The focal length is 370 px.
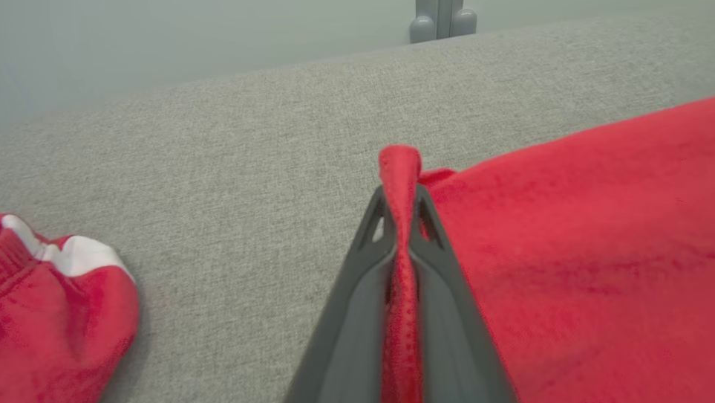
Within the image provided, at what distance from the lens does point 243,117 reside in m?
0.227

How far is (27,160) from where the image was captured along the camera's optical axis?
23.6cm

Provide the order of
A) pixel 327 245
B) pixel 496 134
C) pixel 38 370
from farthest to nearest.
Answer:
pixel 496 134
pixel 327 245
pixel 38 370

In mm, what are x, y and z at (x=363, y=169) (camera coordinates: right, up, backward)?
(3, 16, -182)

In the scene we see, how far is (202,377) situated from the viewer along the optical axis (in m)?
0.136

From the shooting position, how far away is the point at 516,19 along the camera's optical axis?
0.542 meters

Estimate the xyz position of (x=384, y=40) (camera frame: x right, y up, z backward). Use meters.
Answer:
(0.042, 0.250, -0.544)

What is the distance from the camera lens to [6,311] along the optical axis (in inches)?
4.79

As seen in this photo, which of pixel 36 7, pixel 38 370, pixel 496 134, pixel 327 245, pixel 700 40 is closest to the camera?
pixel 38 370

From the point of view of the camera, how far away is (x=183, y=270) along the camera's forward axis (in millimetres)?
163

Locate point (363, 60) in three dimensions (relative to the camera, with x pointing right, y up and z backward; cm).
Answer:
(0.4, 10.2, -25.5)

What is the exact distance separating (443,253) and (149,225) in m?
0.157

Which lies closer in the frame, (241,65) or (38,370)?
(38,370)

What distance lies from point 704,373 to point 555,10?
59.8 centimetres

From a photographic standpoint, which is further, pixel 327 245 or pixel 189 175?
pixel 189 175

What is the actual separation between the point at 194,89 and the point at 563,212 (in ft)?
0.829

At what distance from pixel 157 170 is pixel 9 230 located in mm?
77

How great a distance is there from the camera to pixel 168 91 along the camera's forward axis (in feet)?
0.889

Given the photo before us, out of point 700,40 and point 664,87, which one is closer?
point 664,87

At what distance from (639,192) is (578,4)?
54.3cm

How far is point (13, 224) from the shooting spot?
0.472 feet

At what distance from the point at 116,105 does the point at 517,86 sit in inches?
10.92

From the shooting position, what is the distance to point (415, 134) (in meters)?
0.192
